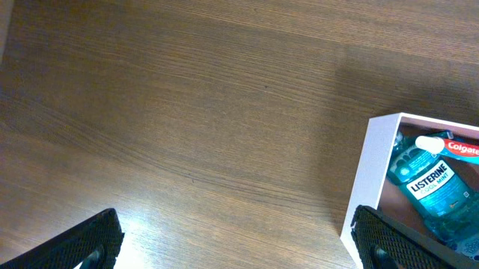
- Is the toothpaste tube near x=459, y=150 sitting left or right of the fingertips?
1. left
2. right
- 2.
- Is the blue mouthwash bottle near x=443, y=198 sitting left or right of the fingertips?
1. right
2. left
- 1.
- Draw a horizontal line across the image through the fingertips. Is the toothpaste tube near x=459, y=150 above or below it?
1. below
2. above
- 2.
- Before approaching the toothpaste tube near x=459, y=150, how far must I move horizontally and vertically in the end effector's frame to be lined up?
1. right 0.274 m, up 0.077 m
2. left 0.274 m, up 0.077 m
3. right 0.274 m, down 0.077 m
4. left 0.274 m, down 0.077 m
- 3.
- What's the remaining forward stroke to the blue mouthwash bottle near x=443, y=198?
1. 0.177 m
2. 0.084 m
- 1.
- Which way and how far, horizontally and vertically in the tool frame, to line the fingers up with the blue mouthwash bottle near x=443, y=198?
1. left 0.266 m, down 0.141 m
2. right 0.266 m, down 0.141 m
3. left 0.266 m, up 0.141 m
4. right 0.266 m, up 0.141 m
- 2.
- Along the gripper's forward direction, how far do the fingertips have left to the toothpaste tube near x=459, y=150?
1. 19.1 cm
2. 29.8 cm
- 1.
